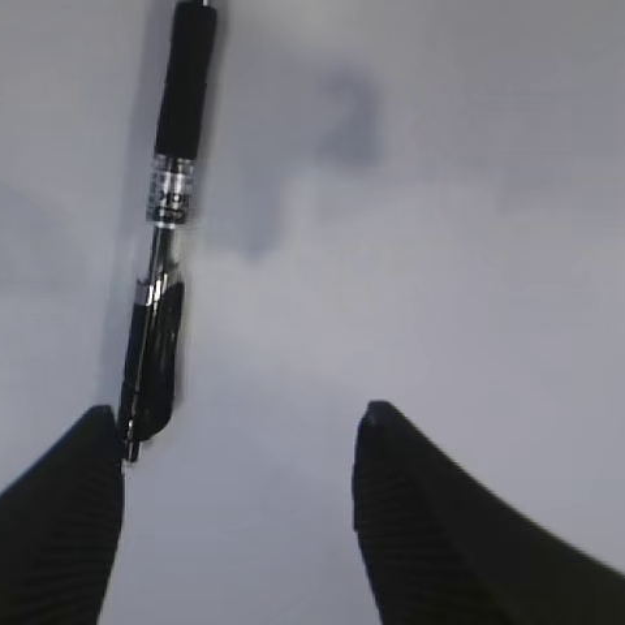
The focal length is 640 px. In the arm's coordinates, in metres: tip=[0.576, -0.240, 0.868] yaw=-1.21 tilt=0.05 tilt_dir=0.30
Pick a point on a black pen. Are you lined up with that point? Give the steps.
Black pen: at (147, 397)
Spot straight below the gripper: (229, 279)
Error right in the picture ≈ -0.024 m
Error up in the picture ≈ -0.033 m
Picture right, in the arm's axes = (cos(yaw), sin(yaw)) = (cos(-1.21), sin(-1.21)) = (0.353, -0.936)
Picture up, in the arm's axes = (-sin(yaw), cos(yaw)) = (0.936, 0.353)
Move = error right × picture right + error up × picture up = -0.024 × (0.353, -0.936) + (-0.033) × (0.936, 0.353) = (-0.039, 0.011) m
New position = tip + move = (0.576, -0.240) + (-0.039, 0.011) = (0.537, -0.229) m
Length of the move = √((-0.039)² + 0.011²) = 0.041 m
Lined up (within 0.02 m)? 0.041 ≥ 0.02, so no
